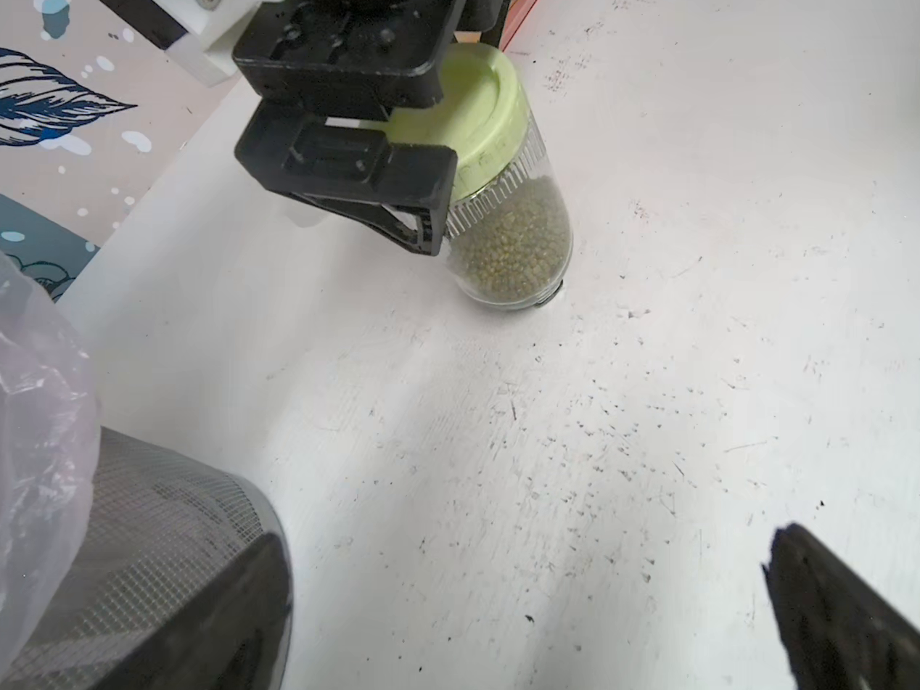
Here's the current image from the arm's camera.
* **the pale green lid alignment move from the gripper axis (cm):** left: 1.9, then up: 4.8
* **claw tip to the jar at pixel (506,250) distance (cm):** 16.7
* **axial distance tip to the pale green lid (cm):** 15.6
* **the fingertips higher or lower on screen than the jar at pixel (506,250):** lower
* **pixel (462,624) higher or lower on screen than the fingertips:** lower
